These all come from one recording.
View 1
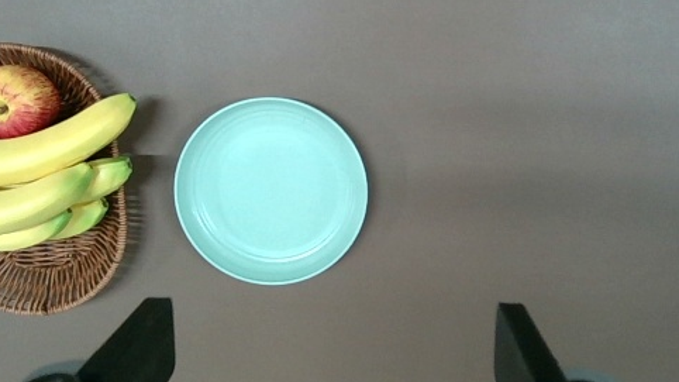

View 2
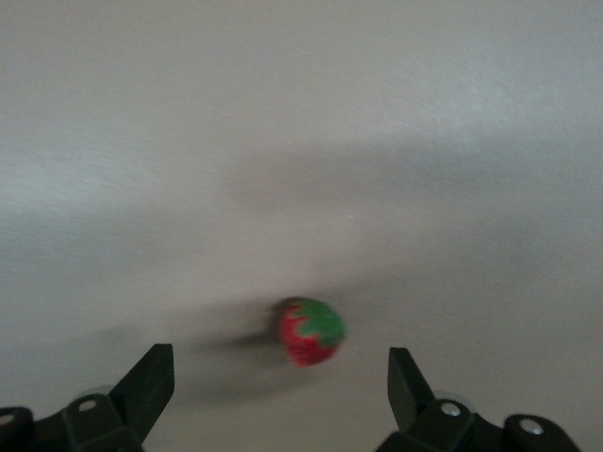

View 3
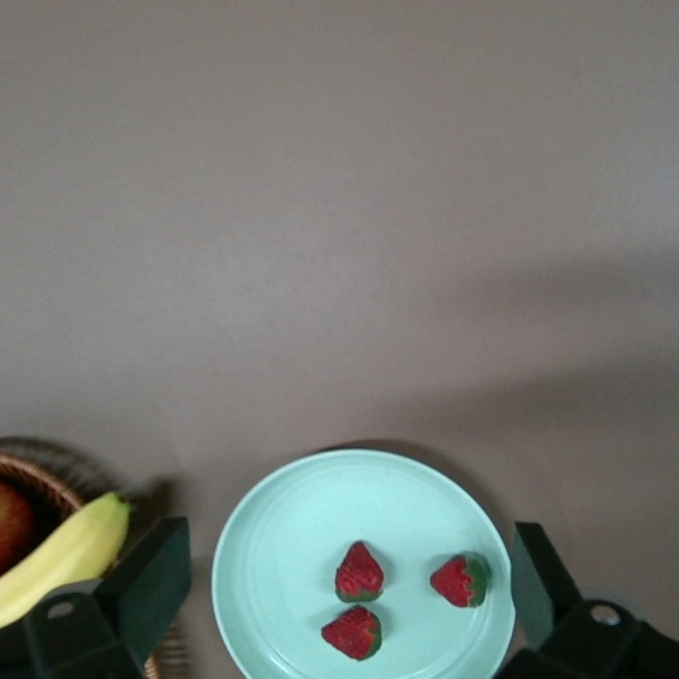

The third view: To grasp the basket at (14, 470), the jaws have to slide left.
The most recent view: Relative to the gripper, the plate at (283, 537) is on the left.
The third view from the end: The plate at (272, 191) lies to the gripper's left.
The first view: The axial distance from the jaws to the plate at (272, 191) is 0.413m.
